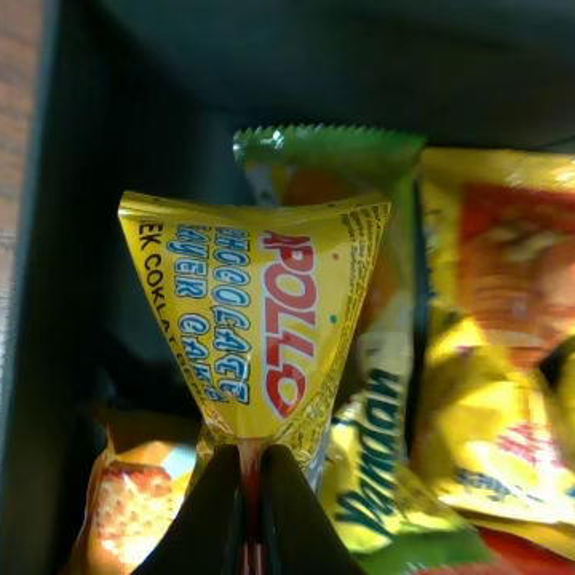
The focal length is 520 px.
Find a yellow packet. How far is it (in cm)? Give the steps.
Location: (254, 272)
Opposite edges: (250, 459), (253, 207)
Size in pixels = √((253 - 250)² + (459 - 207)²) = 252 px
True size ≈ 4.5 cm
Depth = focal length · true size / size in pixels = 520 · 4.5 / 252 = 9.3 cm
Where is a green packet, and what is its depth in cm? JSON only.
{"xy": [312, 165], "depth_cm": 15.1}
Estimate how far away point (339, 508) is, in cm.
12.2
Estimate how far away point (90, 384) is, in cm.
16.3
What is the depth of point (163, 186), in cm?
16.1
